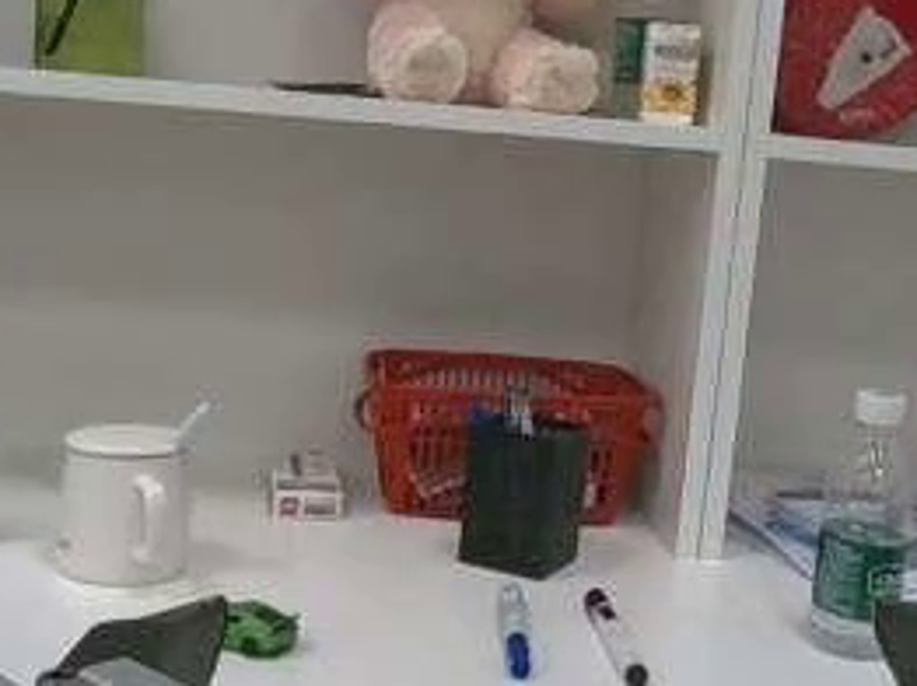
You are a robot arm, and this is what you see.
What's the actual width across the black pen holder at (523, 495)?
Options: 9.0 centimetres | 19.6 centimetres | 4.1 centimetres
9.0 centimetres
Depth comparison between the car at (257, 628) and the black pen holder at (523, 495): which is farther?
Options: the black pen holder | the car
the black pen holder
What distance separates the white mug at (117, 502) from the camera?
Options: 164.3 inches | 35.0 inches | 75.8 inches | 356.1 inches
35.0 inches
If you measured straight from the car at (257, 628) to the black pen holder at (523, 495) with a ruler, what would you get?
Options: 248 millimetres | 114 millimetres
248 millimetres
